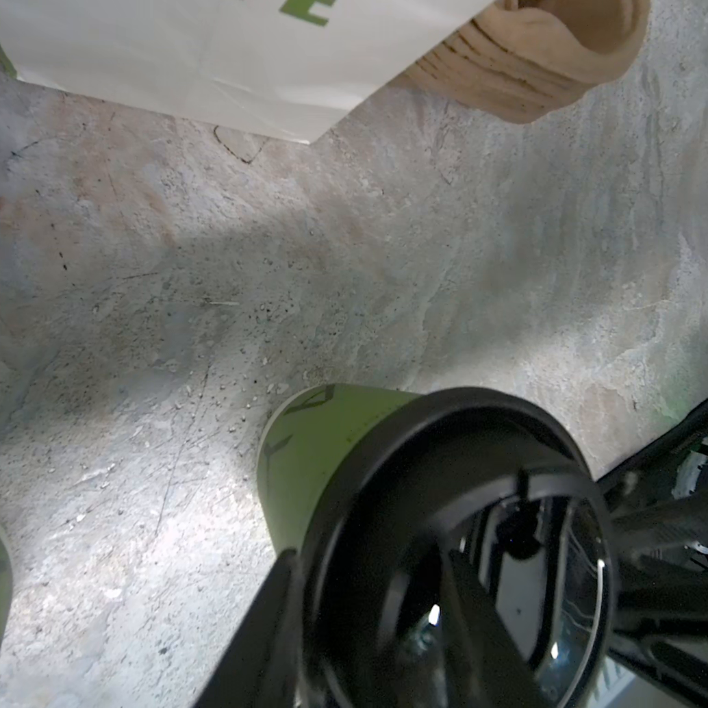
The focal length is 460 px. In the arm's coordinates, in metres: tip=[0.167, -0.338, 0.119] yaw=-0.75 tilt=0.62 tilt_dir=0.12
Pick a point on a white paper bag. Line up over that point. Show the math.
White paper bag: pixel (238, 7)
Going straight down, the gripper lands at: (359, 575)
Error right in the picture ≈ -0.020 m
Error up in the picture ≈ 0.115 m
Picture right, in the arm's axes = (cos(yaw), sin(yaw)) = (cos(-0.75), sin(-0.75)) = (0.732, -0.682)
Picture up, in the arm's axes = (-sin(yaw), cos(yaw)) = (0.682, 0.732)
Move = error right * picture right + error up * picture up = -0.020 * (0.732, -0.682) + 0.115 * (0.682, 0.732) = (0.064, 0.098) m
New position = tip + move = (0.167, -0.338) + (0.064, 0.098) = (0.231, -0.240) m
Distance to move = sqrt(0.064^2 + 0.098^2) = 0.117 m
Lined up already (within 0.02 m)? 0.117 >= 0.02, so no
